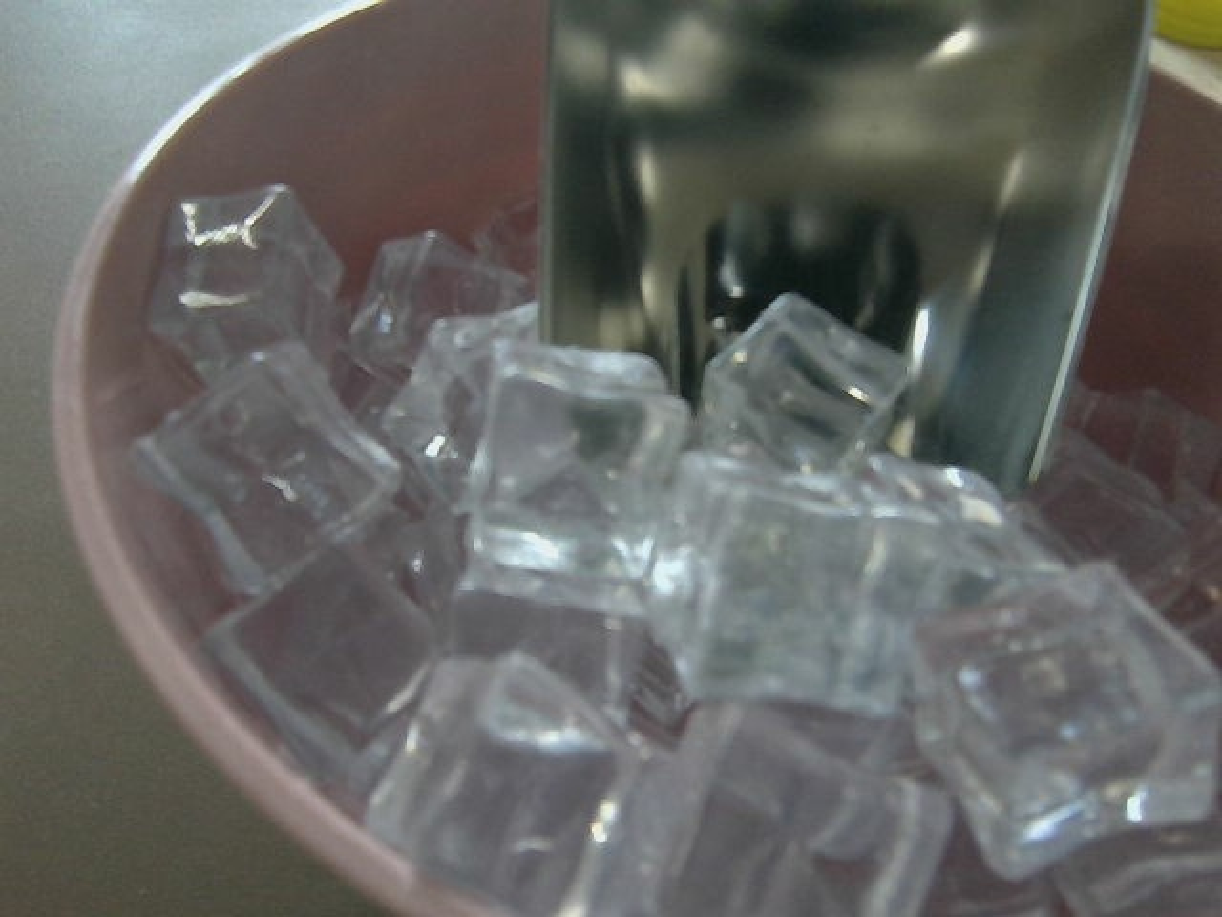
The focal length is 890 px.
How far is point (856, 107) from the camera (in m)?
0.161
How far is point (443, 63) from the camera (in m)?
0.178
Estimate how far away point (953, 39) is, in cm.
15.3
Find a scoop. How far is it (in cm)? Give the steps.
Position in the image: (909, 163)
Edges: (545, 228), (1104, 247)
Apparent size = sqrt((1104 - 545)**2 + (247 - 228)**2) = 559 px
True size ~ 9.7 cm
Depth = focal length * true size / apparent size = 890 * 9.7 / 559 = 15.4 cm
